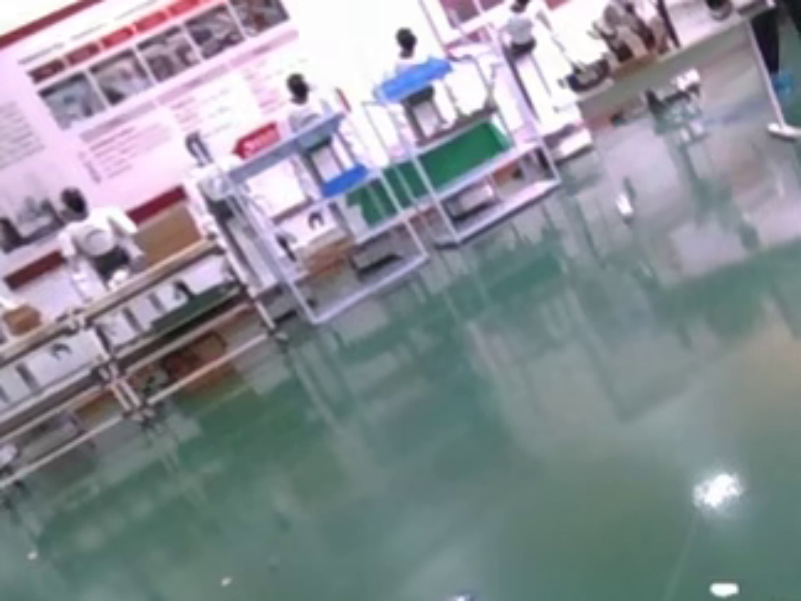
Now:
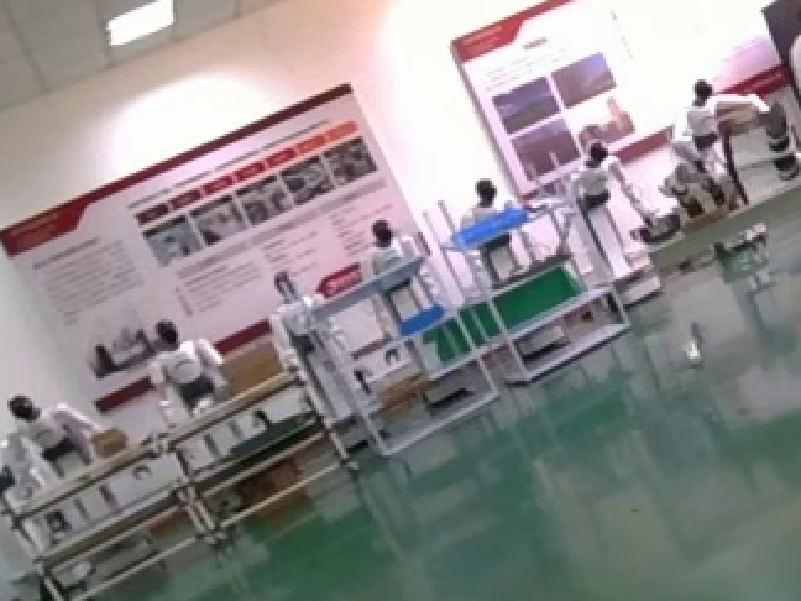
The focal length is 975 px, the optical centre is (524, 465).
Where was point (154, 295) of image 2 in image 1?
[57, 161]
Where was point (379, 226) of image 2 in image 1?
[294, 80]
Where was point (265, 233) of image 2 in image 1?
[173, 91]
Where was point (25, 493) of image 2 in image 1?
out of view
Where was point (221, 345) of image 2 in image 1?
[133, 213]
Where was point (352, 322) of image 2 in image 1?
[271, 185]
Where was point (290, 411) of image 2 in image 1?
[212, 281]
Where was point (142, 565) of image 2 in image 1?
[68, 445]
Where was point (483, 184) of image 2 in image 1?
[403, 33]
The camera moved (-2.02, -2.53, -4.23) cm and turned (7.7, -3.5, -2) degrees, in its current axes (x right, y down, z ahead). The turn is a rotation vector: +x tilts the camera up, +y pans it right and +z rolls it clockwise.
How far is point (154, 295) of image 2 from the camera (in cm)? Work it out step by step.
Match in image 1: (57, 161)
Lens distortion: small
Corrected for the turn = (57, 161) rotated by (-7.7, 3.5, 2) degrees = (150, 292)
Shift in x = 150 - 154 = -4 px, too small to triangulate
Depth: about 697.9 cm
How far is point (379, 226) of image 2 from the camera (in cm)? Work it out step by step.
Match in image 1: (294, 80)
Lens distortion: small
Corrected for the turn = (294, 80) rotated by (-7.7, 3.5, 2) degrees = (375, 222)
Shift in x = 375 - 379 = -4 px, too small to triangulate
Depth: about 712.8 cm
